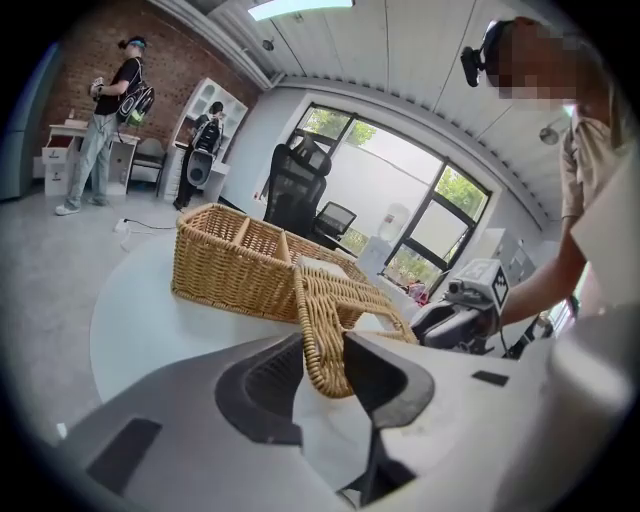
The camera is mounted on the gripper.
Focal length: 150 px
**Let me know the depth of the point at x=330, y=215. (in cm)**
207.8 centimetres

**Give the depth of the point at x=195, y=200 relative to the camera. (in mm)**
2052 millimetres

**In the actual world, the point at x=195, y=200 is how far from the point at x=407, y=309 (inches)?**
140.6 inches

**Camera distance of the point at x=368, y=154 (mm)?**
2131 millimetres

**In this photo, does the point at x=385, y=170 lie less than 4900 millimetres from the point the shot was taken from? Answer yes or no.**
yes

